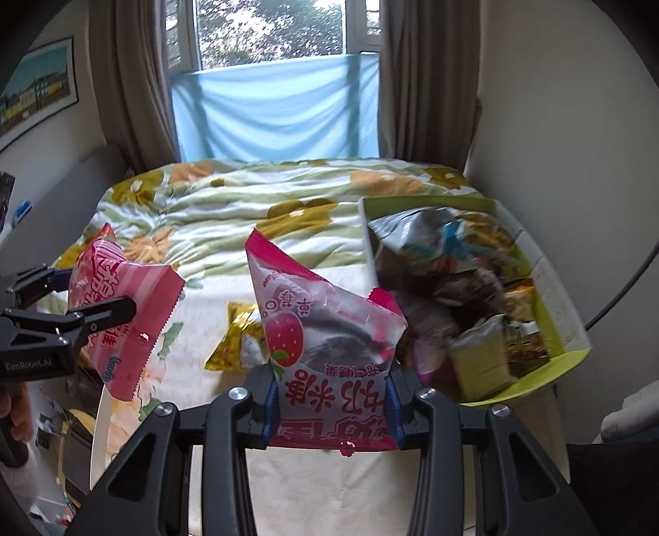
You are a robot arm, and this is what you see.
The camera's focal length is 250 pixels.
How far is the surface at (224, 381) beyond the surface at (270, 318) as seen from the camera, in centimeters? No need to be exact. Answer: About 21 centimetres further away.
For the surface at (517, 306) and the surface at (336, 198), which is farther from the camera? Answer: The surface at (336, 198) is deeper.
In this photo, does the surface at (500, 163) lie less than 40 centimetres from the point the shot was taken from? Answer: No.
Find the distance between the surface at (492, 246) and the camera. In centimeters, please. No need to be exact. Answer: 29 centimetres or so.
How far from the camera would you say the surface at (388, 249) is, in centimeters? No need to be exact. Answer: Approximately 27 centimetres.
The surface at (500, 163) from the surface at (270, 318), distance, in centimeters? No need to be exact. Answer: approx 133 centimetres
